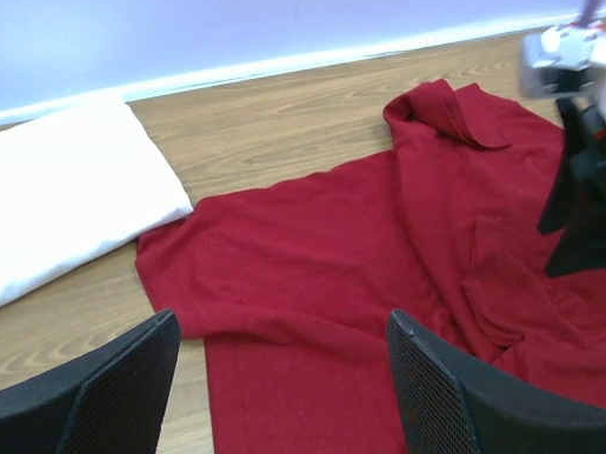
How far is the red cloth seen at (x=290, y=272) from where the fingertips are?
296 mm.

